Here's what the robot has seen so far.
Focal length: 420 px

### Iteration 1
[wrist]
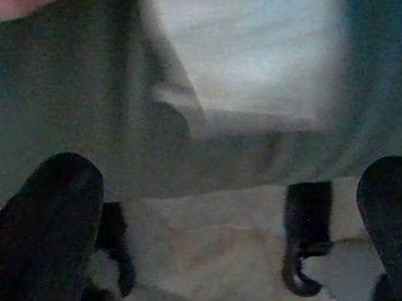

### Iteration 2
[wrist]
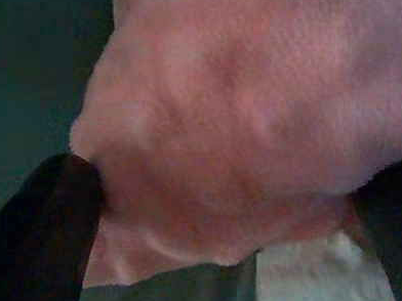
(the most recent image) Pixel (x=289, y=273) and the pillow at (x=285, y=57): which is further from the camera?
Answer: Pixel (x=289, y=273).
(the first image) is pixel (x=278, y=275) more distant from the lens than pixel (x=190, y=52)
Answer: Yes.
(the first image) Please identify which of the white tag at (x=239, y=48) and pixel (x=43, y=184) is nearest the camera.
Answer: Pixel (x=43, y=184).
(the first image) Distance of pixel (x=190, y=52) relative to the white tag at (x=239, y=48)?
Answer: 1.6 centimeters.
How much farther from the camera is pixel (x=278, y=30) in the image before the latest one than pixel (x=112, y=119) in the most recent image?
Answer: 3.9 centimeters.
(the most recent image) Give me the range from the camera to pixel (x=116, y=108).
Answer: 9.6 centimeters.
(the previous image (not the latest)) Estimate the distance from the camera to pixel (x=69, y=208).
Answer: 8.2 centimeters.
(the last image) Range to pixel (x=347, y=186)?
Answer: 8.7 centimeters.
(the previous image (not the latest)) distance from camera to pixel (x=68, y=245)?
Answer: 8.0 centimeters.
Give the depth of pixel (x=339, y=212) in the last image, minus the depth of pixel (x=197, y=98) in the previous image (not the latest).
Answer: -4.8 centimeters.
